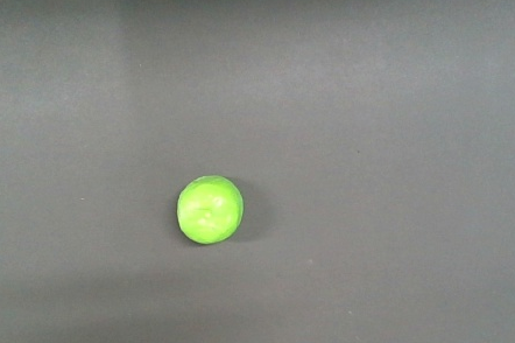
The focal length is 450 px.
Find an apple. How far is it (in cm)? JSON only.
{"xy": [210, 209], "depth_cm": 48.7}
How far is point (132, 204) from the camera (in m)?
0.55
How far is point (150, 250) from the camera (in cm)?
56.6
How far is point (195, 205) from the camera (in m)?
0.49
